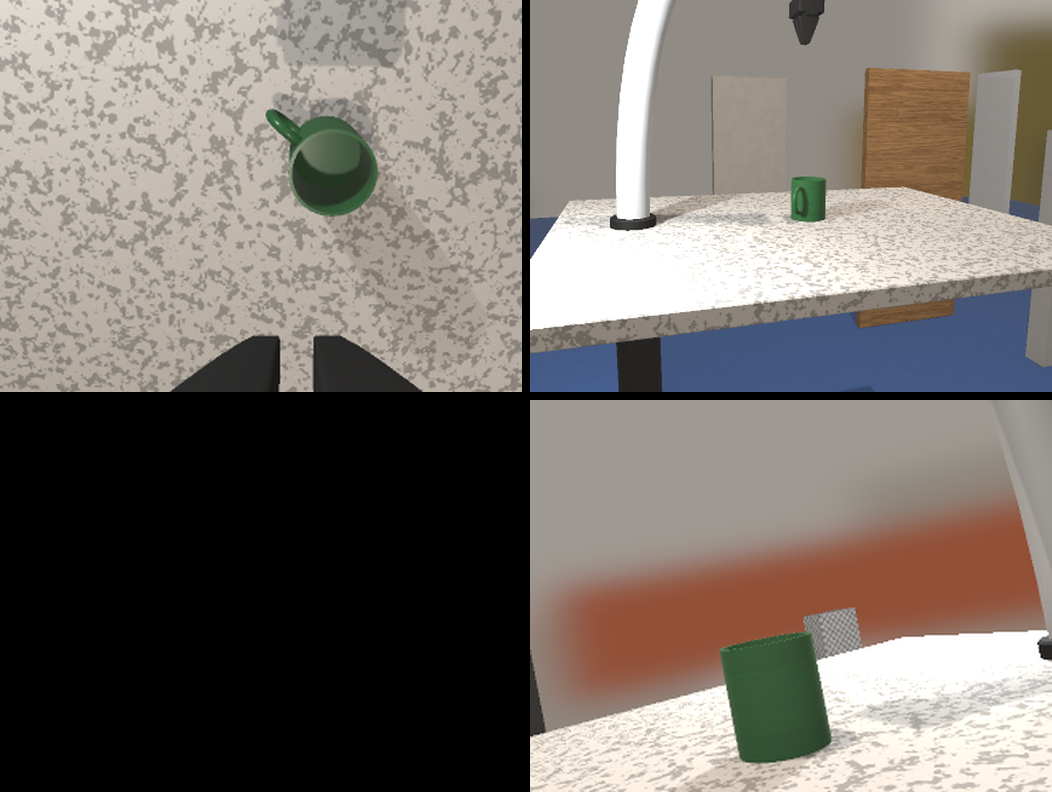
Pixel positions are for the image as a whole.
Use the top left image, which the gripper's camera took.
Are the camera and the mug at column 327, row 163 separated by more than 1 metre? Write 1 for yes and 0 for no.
0

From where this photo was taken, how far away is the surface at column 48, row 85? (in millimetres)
Maybe 470 millimetres.

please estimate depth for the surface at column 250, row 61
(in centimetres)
The camera is 45.0 centimetres from the surface at column 250, row 61.

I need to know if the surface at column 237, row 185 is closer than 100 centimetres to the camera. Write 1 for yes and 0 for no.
1

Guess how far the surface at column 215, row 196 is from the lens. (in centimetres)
I'd estimate 49.2 centimetres.

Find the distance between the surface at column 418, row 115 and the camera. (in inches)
I'd say 17.8 inches.

